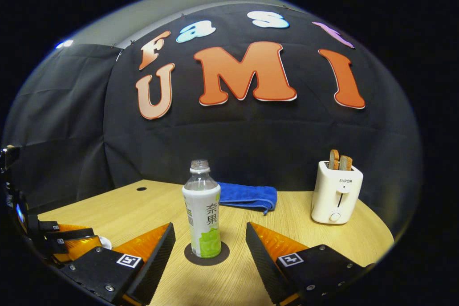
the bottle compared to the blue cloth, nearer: The bottle
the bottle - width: 1.8 inches
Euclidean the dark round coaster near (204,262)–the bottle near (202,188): 6.8 inches
